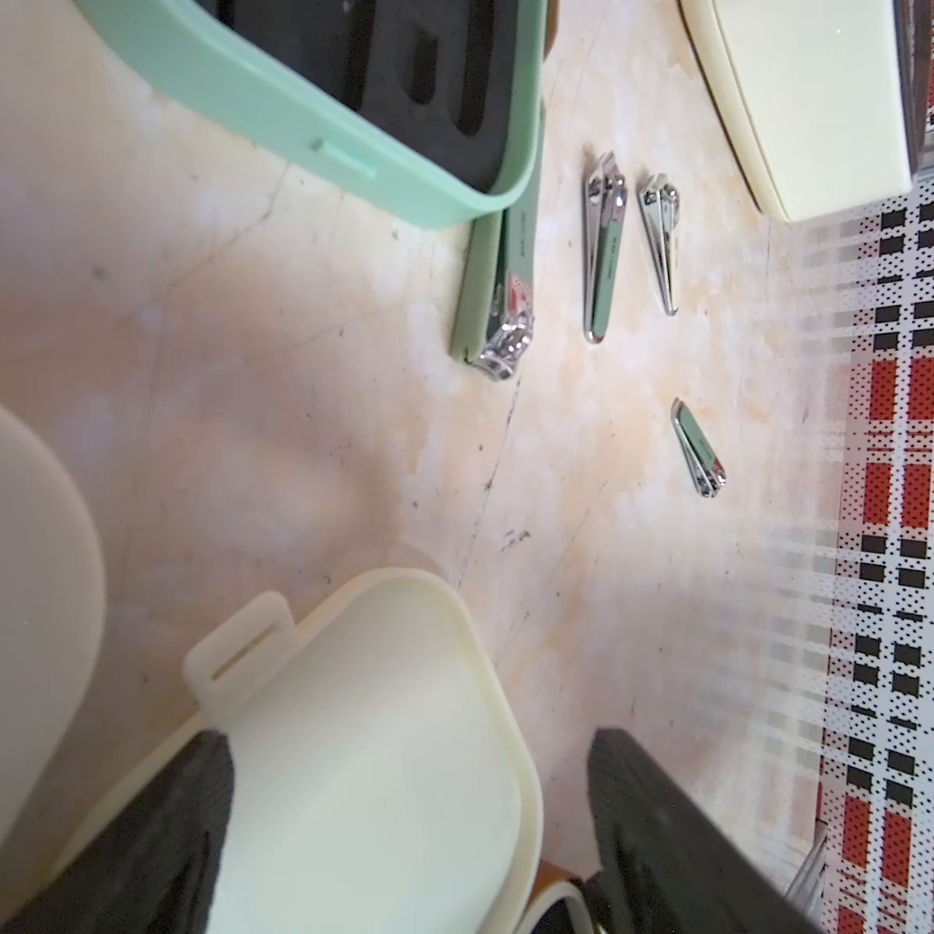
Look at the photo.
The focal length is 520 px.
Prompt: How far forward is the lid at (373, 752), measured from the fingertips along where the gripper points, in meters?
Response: About 0.022 meters

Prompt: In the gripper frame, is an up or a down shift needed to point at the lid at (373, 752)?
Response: Down

